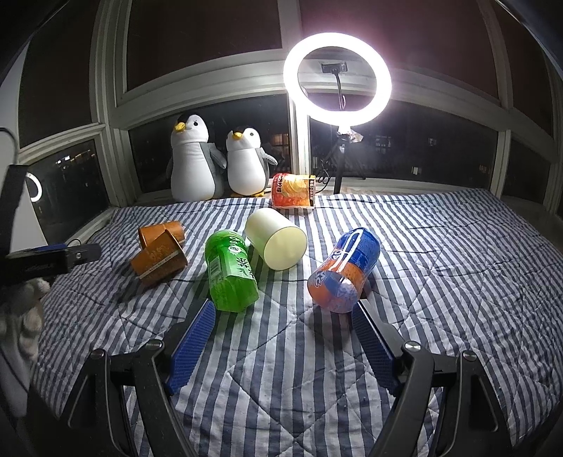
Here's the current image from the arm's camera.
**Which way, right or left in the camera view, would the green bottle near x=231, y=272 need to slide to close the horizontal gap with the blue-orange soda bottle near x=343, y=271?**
right

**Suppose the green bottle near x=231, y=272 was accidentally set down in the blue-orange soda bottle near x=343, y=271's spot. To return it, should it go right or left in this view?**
left

